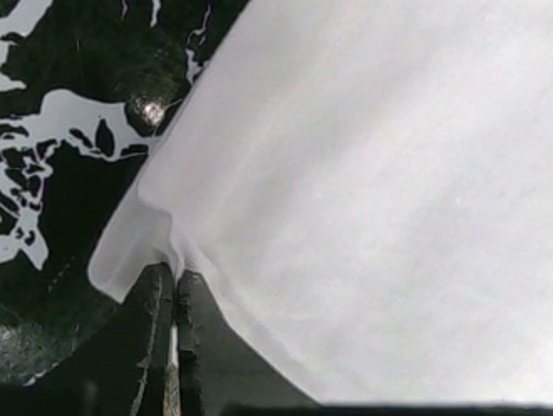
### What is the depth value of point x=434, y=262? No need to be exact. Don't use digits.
One hundred eighty-nine millimetres

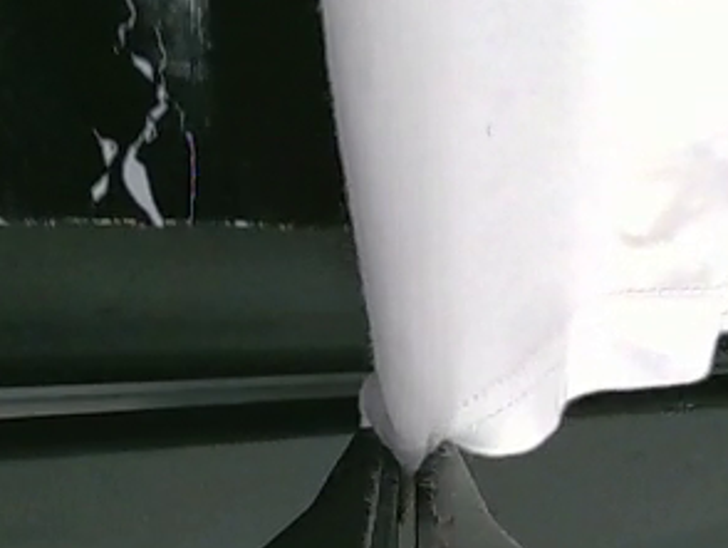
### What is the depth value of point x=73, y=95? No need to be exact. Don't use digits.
One hundred forty-seven millimetres

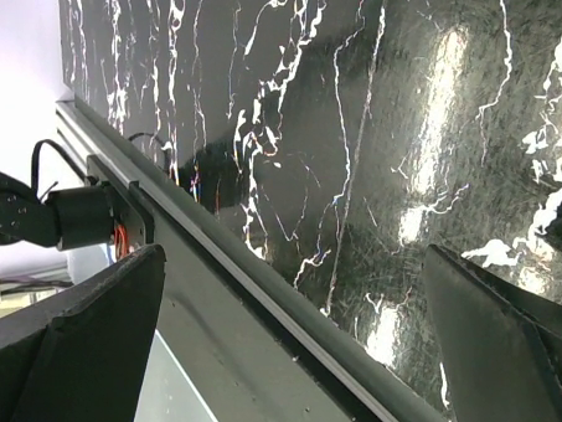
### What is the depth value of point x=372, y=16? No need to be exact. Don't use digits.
One hundred ninety-six millimetres

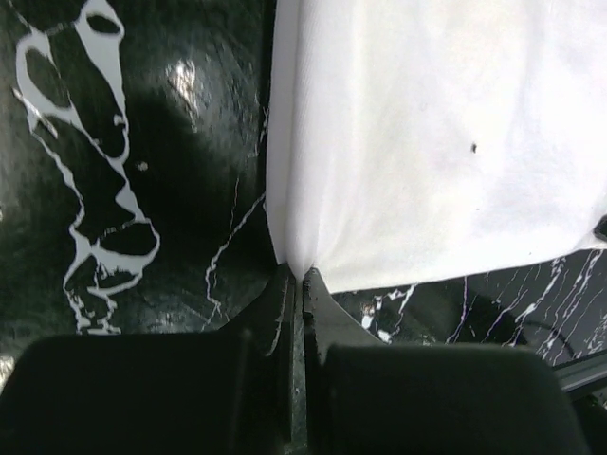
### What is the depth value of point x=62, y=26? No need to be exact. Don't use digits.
Ninety millimetres

